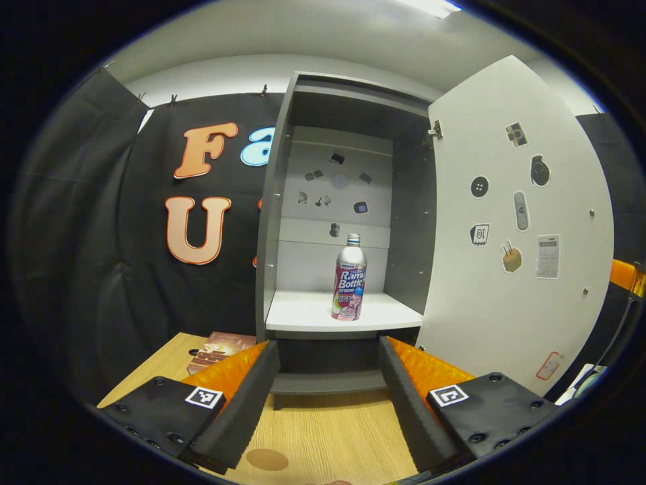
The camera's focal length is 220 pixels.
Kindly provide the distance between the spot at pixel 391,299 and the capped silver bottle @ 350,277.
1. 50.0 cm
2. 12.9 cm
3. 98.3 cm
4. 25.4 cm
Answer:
4. 25.4 cm
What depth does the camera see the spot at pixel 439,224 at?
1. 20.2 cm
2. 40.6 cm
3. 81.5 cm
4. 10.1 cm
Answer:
2. 40.6 cm
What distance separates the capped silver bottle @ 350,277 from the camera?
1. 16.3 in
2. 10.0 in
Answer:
1. 16.3 in
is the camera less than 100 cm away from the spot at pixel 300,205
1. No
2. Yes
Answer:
2. Yes
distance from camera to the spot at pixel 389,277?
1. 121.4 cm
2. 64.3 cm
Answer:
2. 64.3 cm
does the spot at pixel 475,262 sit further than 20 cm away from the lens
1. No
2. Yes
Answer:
2. Yes
